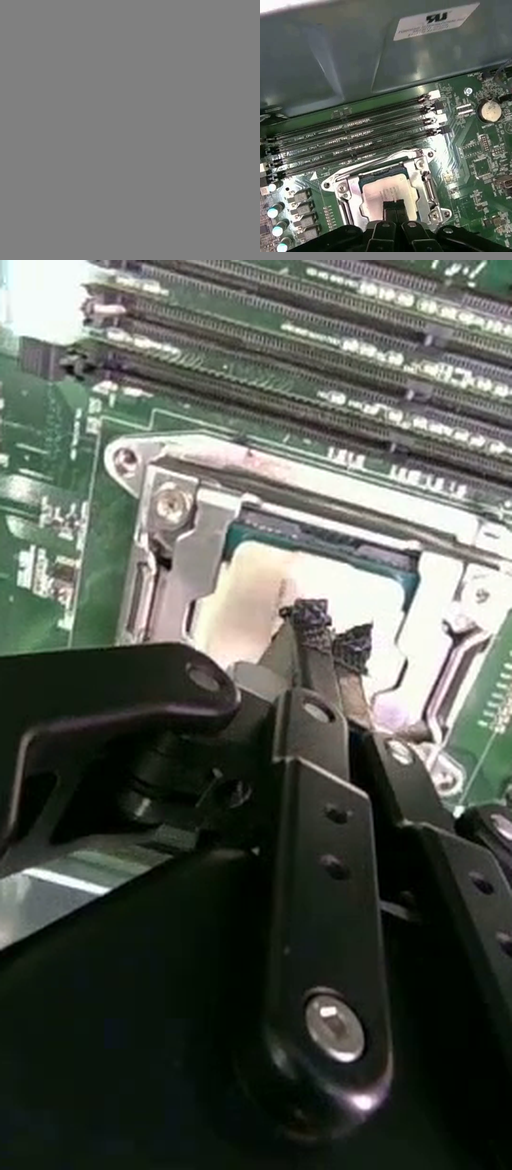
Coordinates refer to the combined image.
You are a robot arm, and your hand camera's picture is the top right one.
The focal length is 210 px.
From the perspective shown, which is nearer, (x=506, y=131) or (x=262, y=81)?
(x=262, y=81)

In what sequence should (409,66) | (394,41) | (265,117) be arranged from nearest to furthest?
(394,41)
(409,66)
(265,117)

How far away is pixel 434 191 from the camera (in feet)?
0.597

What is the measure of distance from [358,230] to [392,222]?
19 millimetres

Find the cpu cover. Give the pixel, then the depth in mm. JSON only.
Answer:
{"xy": [422, 170], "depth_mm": 182}

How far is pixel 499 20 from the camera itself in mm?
95

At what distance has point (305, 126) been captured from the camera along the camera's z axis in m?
0.175

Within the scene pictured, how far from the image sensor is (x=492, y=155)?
0.197m

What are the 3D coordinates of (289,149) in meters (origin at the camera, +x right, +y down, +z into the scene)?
(-0.080, 0.020, 0.171)

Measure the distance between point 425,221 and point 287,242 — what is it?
11.5 centimetres

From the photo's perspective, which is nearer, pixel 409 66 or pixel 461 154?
pixel 409 66

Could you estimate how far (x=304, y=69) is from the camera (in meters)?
0.094

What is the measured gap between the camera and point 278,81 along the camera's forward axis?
0.102 meters

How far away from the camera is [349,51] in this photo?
8.6 cm

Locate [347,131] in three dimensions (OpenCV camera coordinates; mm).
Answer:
(-33, 4, 178)

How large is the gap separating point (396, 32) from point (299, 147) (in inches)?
5.17

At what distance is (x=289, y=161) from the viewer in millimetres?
170

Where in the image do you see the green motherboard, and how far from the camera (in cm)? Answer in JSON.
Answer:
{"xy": [488, 168], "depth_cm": 19.6}

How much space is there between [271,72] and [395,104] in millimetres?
112
